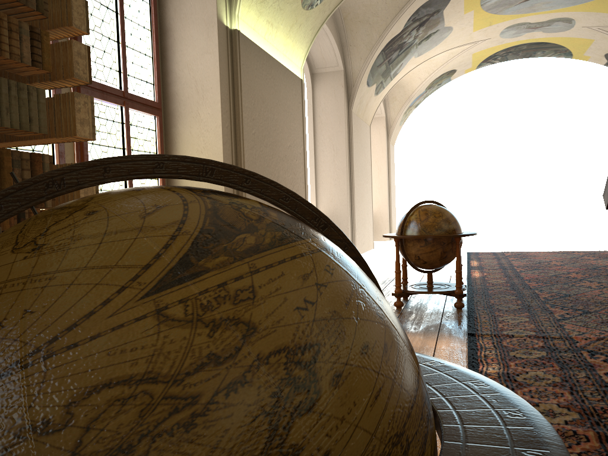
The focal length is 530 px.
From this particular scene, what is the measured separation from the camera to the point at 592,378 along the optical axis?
390cm

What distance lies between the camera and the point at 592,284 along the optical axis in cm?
837

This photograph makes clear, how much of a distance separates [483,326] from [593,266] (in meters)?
6.34

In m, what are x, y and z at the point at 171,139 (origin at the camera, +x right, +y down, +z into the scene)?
(-1.87, -1.40, 7.44)

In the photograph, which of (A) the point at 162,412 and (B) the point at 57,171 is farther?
(B) the point at 57,171

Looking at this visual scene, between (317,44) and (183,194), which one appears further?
(317,44)

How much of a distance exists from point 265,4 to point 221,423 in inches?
339

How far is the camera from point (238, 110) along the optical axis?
298 inches

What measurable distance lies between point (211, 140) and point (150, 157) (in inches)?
259

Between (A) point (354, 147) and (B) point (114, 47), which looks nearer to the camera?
(B) point (114, 47)

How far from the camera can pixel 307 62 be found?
14407 millimetres

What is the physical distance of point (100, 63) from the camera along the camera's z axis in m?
6.17

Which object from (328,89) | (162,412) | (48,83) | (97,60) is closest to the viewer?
(162,412)

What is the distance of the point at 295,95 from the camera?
10073mm

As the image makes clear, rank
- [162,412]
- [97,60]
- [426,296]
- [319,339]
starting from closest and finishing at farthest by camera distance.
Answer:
[162,412] → [319,339] → [97,60] → [426,296]

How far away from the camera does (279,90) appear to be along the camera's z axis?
9.23m

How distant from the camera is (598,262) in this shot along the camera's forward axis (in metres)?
11.4

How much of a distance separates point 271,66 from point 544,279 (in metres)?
5.95

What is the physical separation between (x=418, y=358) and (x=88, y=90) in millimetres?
5699

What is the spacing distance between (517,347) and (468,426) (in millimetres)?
4408

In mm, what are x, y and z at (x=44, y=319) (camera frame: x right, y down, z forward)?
(-282, 88, 572)

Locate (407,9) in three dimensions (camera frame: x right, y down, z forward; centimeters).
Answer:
(263, -585, 1342)

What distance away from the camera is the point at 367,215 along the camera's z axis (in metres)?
17.2
